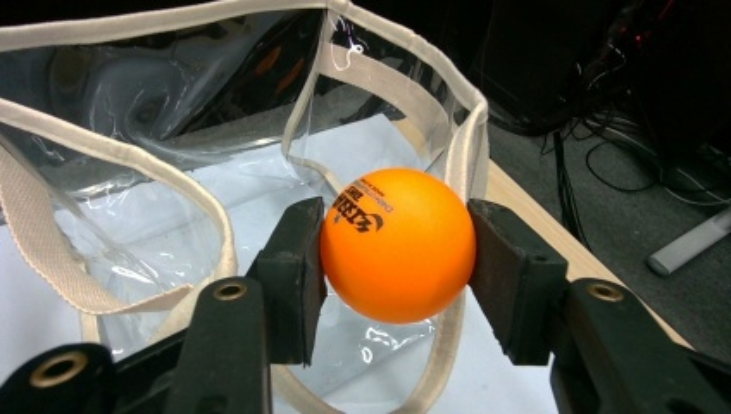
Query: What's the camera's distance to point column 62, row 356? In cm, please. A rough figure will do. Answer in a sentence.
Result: Relative to the camera, point column 62, row 356 sits at a depth of 5cm.
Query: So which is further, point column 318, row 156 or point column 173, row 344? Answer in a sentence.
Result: Between point column 318, row 156 and point column 173, row 344, the more distant from the lens is point column 318, row 156.
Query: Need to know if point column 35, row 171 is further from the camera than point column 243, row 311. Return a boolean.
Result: true
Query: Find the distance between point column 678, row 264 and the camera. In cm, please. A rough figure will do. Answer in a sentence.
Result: The depth at point column 678, row 264 is 114cm.
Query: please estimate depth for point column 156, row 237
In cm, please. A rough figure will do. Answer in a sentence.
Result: From the viewpoint of this photo, point column 156, row 237 is 34cm away.
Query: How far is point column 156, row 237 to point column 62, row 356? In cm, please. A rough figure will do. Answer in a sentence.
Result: The distance of point column 156, row 237 from point column 62, row 356 is about 33cm.
